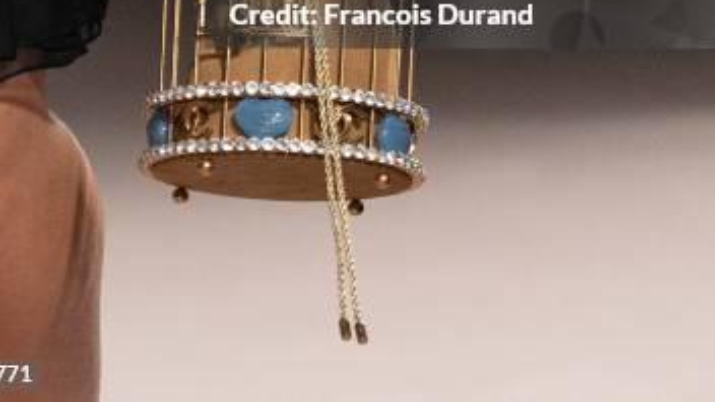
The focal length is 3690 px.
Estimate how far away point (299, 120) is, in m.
1.917
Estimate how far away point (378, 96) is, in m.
1.937
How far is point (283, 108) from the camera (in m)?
1.907
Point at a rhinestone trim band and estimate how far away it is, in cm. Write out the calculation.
Location: (289, 94)
Edge pixels: (151, 92), (425, 108)
Size in pixels = √((425 - 151)² + (108 - 92)²) = 274 px
Real size ≈ 14.6 cm
Depth = focal length × real size / size in pixels = 3690 × 14.6 / 274 = 196.6 cm
